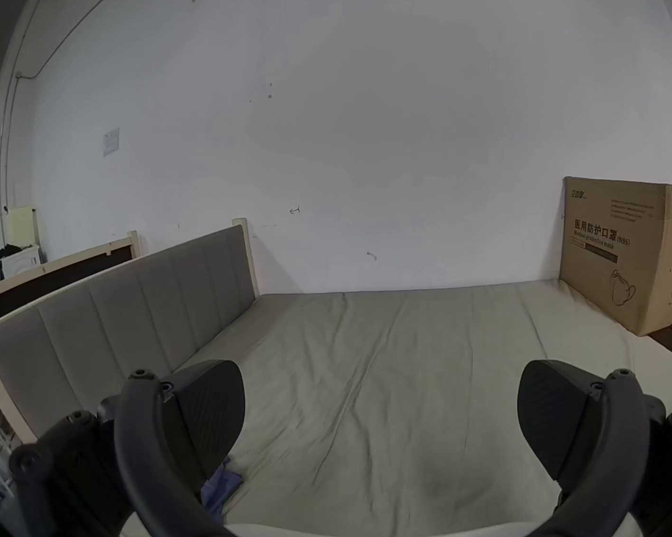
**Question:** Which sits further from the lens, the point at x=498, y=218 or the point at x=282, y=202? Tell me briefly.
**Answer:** The point at x=282, y=202 is more distant.

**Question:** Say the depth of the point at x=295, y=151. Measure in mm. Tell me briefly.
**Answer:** The depth is 1113 mm.

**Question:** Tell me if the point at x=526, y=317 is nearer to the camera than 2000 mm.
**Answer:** yep

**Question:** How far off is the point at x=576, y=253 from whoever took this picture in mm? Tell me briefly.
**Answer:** Somewhere near 856 mm.

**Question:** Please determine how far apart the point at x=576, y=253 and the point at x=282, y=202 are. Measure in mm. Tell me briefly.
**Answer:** I get 1350 mm.

